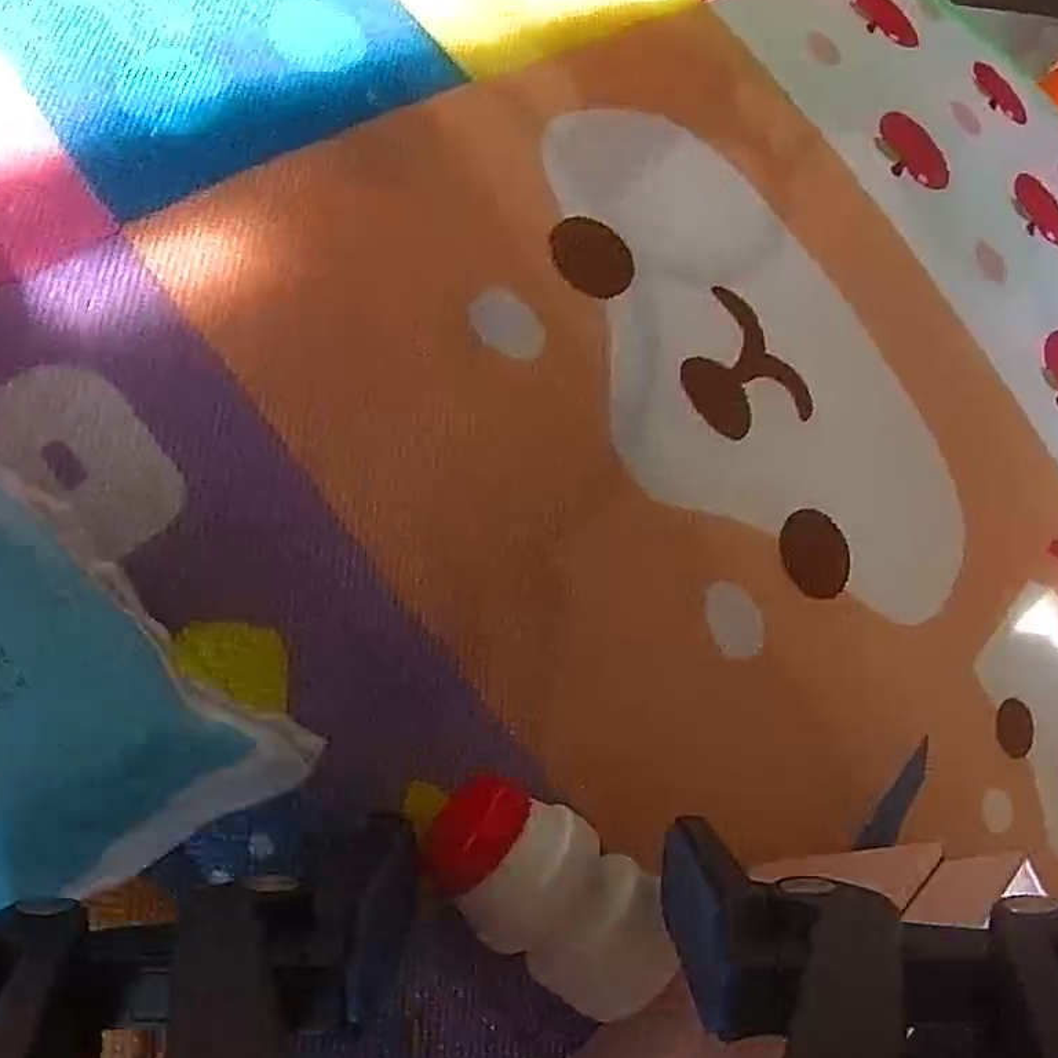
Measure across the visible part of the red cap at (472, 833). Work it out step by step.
Physical size: about 2.0 cm
Endpoints: (435, 886), (510, 782)
Apparent size = sqrt((510 - 435)^2 + (886 - 782)^2) = 128 px
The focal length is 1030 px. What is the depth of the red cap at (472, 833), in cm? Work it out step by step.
Depth = focal length * physical size / apparent size = 1030 * 2.0 / 128 = 16.1 cm
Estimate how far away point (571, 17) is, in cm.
24.6
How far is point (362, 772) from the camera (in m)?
0.169
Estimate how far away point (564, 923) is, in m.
0.155
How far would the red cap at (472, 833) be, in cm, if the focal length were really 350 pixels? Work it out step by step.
Depth = focal length * physical size / apparent size = 350 * 2.0 / 128 = 5.5 cm
